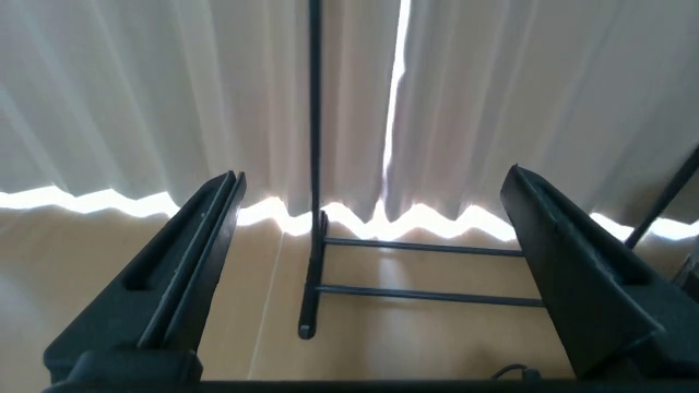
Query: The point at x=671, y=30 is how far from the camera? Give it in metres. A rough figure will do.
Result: ~0.70 m
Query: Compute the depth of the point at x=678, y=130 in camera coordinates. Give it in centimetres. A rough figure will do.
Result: ~84 cm
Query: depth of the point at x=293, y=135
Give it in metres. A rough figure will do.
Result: ~0.90 m
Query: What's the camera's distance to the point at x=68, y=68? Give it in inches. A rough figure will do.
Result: ~33 in
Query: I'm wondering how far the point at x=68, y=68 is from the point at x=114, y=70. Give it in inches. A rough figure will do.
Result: ~4 in
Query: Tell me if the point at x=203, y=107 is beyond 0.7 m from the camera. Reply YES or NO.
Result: YES
